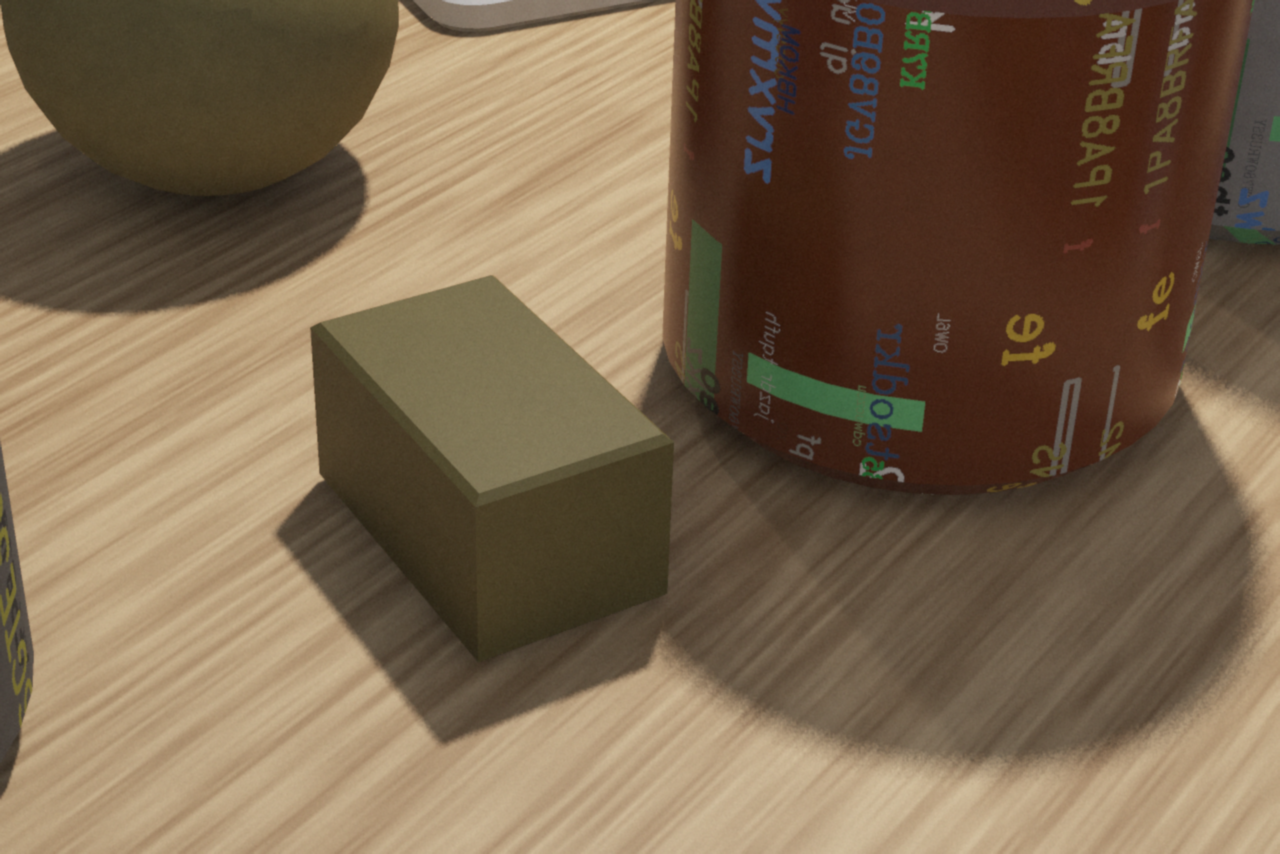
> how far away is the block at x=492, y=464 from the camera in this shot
Approx. 11.2 inches
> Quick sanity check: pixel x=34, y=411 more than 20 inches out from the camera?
No
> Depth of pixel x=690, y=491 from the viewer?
Approx. 12.9 inches
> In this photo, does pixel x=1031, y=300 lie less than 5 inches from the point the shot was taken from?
No
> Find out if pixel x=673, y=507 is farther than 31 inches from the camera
No
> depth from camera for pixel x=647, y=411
Approx. 13.6 inches
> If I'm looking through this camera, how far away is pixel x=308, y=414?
Approx. 13.5 inches
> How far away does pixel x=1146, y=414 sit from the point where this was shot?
Approx. 13.0 inches
